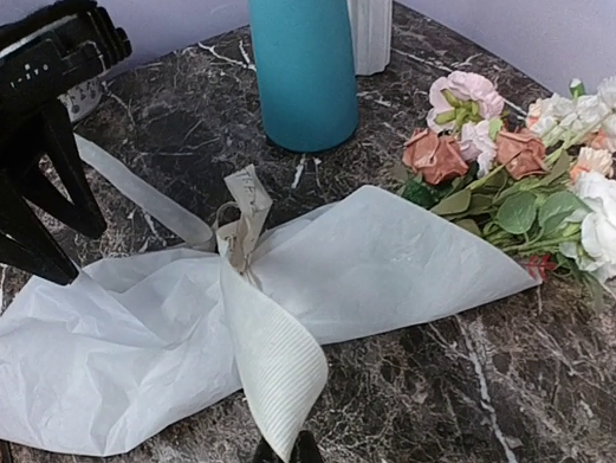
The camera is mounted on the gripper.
Determine whether the spot at 219,141 or the spot at 565,335 is closer to the camera.
=> Of the spot at 219,141 and the spot at 565,335, the shallower in depth is the spot at 565,335.
Hey, which is nearer the camera, the spot at 391,295 or the spot at 159,37?
=> Comparing the spot at 391,295 with the spot at 159,37, the nearer to the camera is the spot at 391,295.
how far is it the spot at 391,295 to the spot at 564,306
I need it in cm.
=> The distance separating the spot at 391,295 and the spot at 564,306 is roughly 16.7 cm.
How far away from the viewer does the spot at 564,306 sit, in cm?
=> The spot at 564,306 sits 28.3 cm from the camera.
Is the spot at 298,365 nearer the camera than the spot at 318,26, or is it the reverse?
=> Of the spot at 298,365 and the spot at 318,26, the lower depth value goes to the spot at 298,365.
I'd like to know the distance between the spot at 219,141 and the spot at 159,37. I need it in cm.
=> Going straight from the spot at 219,141 to the spot at 159,37 covers 32.0 cm.
